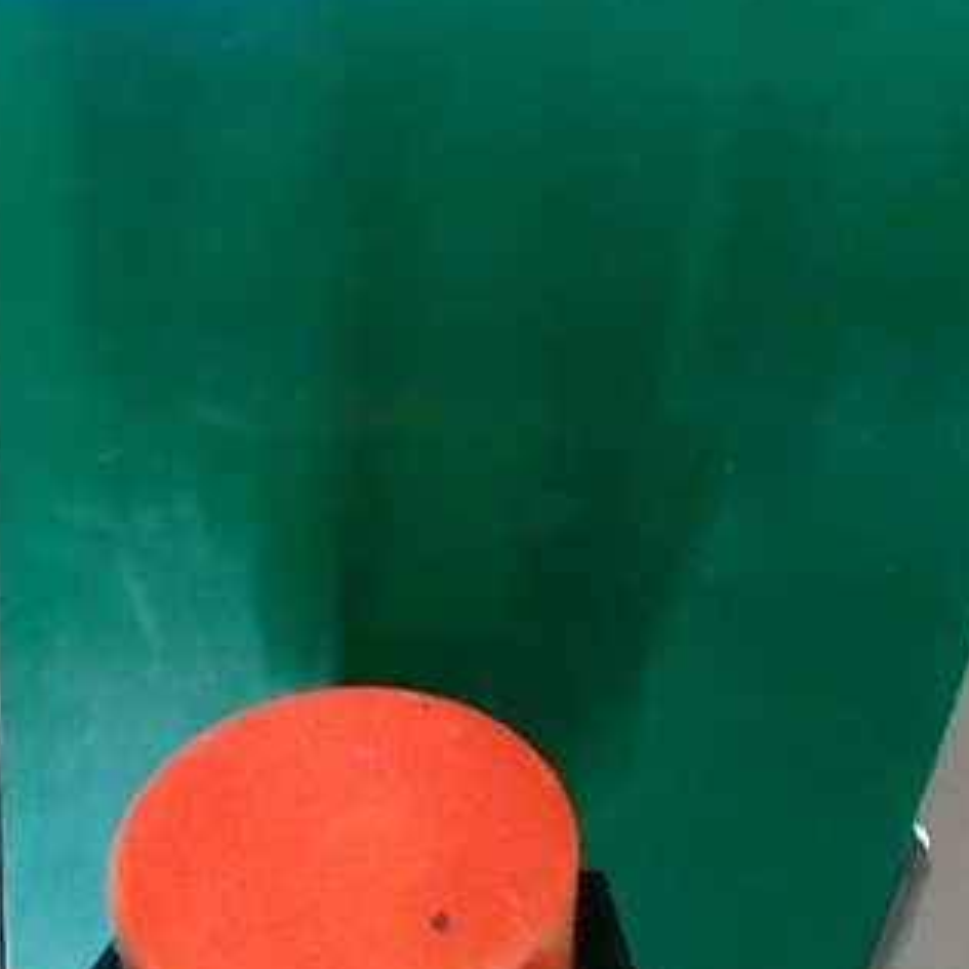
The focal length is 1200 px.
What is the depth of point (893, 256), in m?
0.156
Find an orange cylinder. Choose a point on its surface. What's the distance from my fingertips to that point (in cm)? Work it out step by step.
Where the fingertips would meet: pixel (377, 937), depth ≈ 16.4 cm
Orange cylinder: pixel (342, 875), depth ≈ 10.7 cm
Forward = object depth - fingertip depth = 10.7 - 16.4 = -5.7 cm
Right of the fingertips ≈ 0.0 cm
Down from the fingertips ≈ -2.7 cm
Straight-line distance = sqrt(forward^2 + right^2 + down^2) = sqrt((-5.7)^2 + 0.0^2 + (-2.7)^2) = 6.3 cm
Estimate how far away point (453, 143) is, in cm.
15.0
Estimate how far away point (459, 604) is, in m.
0.175
